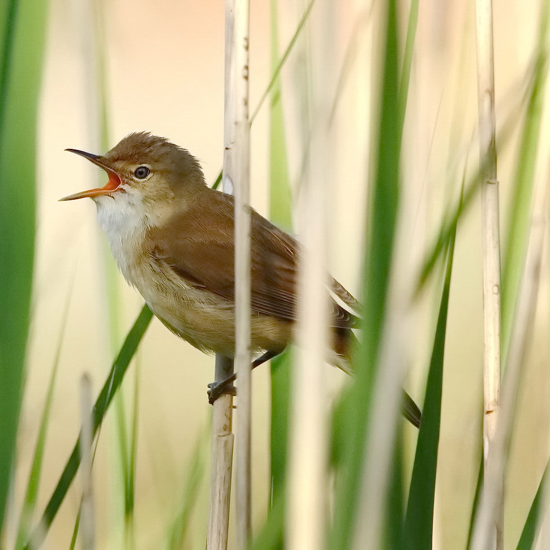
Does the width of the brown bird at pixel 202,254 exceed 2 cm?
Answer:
yes
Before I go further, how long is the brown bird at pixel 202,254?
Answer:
~12.2 cm
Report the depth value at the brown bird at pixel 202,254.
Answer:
~36.0 cm
